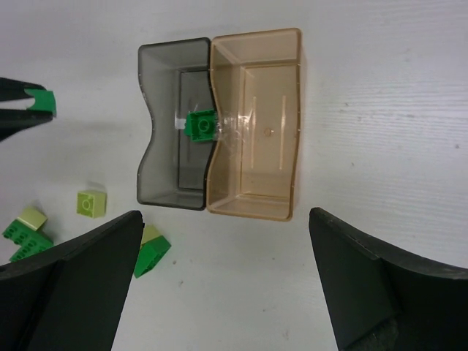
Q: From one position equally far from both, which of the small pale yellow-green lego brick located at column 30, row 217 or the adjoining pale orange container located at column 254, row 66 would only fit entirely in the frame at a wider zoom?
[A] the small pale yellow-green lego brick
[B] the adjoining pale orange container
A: [B] the adjoining pale orange container
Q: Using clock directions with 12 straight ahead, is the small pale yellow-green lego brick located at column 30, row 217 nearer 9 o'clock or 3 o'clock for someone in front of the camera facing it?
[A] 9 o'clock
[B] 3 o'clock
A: [B] 3 o'clock
